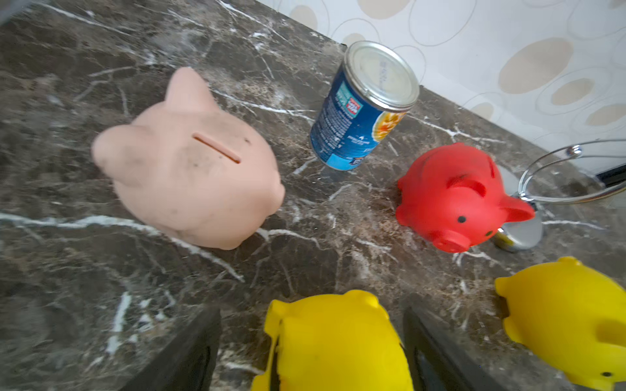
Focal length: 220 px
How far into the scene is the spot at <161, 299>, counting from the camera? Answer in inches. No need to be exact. I'd say 7 in.
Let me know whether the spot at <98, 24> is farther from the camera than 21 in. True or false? false
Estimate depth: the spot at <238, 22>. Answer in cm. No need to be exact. Its depth is about 35 cm.
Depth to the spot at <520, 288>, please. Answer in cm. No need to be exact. The depth is 27 cm.
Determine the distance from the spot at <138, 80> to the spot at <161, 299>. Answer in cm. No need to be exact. My estimate is 23 cm.
